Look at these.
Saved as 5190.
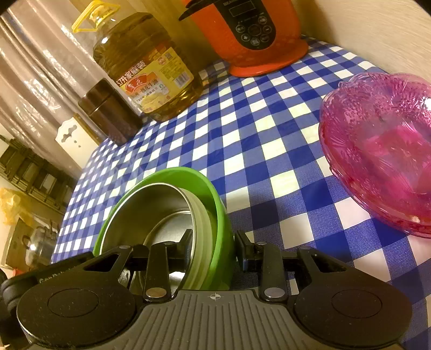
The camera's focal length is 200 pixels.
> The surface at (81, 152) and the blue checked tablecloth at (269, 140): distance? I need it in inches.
62.0 inches
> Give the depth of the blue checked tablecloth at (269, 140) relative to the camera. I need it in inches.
9.8 inches
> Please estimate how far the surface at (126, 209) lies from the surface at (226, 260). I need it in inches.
4.0 inches
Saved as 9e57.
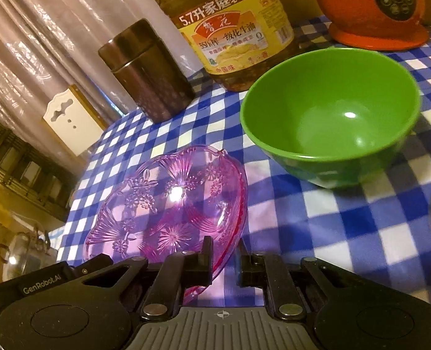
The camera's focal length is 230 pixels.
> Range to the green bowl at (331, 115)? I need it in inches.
8.5 inches
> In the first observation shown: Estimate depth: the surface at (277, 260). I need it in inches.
3.1 inches
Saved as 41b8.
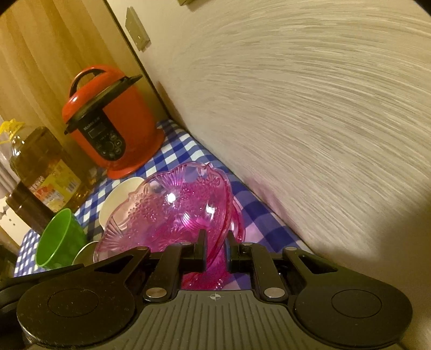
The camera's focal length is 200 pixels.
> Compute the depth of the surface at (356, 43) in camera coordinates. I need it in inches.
1.7 inches
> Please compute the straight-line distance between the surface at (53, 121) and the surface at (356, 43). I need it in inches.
29.2 inches
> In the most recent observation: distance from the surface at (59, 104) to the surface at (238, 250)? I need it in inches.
27.4 inches
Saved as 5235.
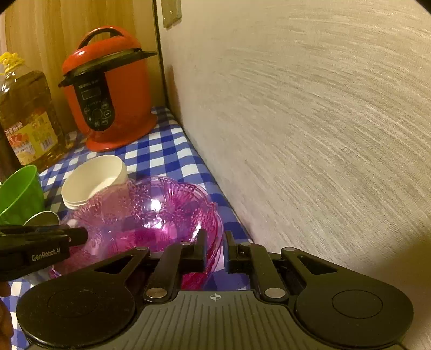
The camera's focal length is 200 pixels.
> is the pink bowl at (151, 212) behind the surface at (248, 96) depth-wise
yes
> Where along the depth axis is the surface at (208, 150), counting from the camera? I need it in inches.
12.7 inches
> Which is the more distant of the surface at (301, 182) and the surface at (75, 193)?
the surface at (75, 193)
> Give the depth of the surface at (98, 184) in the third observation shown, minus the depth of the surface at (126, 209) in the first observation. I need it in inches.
14.8 inches
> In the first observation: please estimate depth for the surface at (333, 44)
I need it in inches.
12.4 inches
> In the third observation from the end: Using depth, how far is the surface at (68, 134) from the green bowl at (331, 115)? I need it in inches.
58.2 inches
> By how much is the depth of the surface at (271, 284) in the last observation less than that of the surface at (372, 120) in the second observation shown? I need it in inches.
4.8 inches
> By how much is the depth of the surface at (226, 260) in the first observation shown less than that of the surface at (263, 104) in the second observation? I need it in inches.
3.8 inches
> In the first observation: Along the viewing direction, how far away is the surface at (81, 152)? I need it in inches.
52.3 inches
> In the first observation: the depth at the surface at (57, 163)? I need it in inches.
68.7 inches
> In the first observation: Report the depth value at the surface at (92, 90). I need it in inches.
16.6 inches
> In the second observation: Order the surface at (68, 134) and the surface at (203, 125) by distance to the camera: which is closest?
the surface at (203, 125)
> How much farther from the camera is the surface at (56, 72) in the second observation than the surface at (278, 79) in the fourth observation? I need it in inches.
41.8 inches
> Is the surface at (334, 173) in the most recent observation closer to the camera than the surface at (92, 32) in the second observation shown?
yes
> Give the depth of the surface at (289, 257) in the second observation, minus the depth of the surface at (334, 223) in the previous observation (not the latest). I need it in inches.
1.4 inches
